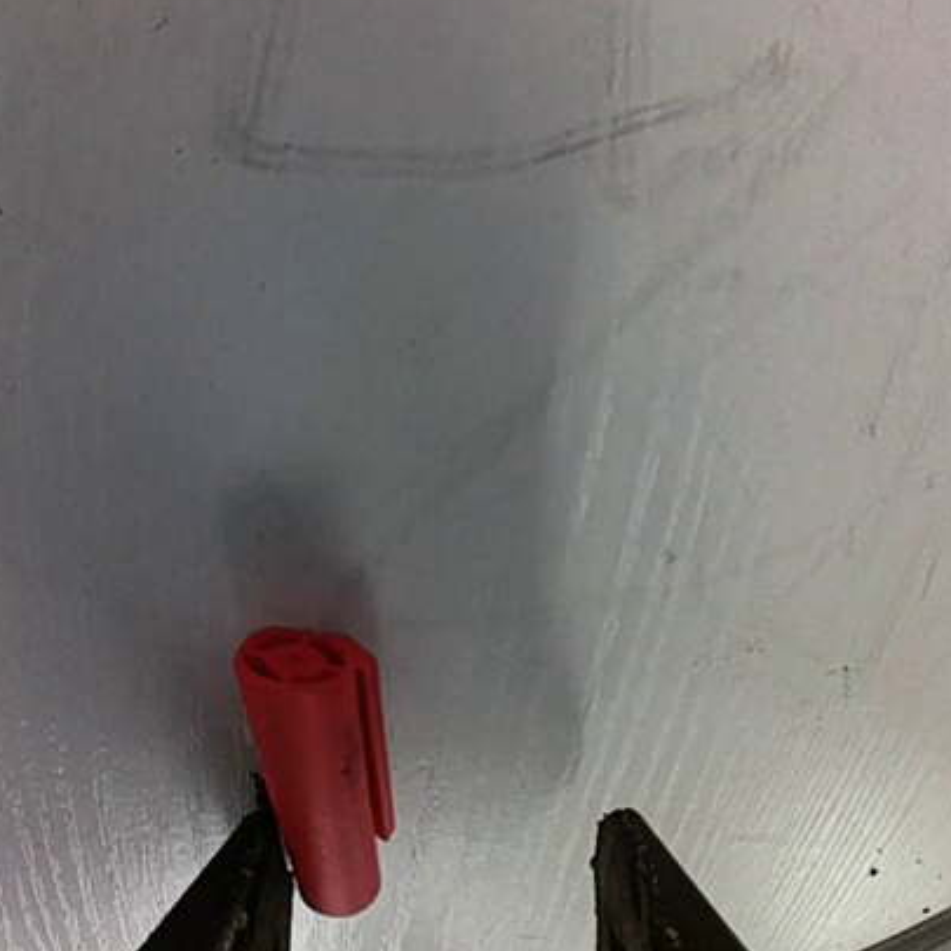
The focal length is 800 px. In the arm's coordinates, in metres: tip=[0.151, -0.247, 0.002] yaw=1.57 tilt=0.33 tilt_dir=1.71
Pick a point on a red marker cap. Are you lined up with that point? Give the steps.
Red marker cap: pixel (313, 761)
Where the gripper would land: (439, 807)
Gap right in the image ≈ -0.016 m
Gap up in the image ≈ 0.021 m
Image right, in the arm's axes = (cos(yaw), sin(yaw)) = (cos(1.57), sin(1.57)) = (0.001, 1.000)
Image up, in the arm's axes = (-sin(yaw), cos(yaw)) = (-1.000, 0.001)
Move = gap right · image right + gap up · image up = -0.016 · (0.001, 1.000) + 0.021 · (-1.000, 0.001) = (-0.021, -0.016) m
Goal = tip + move = (0.151, -0.247) + (-0.021, -0.016) = (0.130, -0.263) m
Length of the move = √((-0.021)² + (-0.016)²) = 0.026 m
Lined up (within 0.02 m)? 0.026 ≥ 0.02, so no
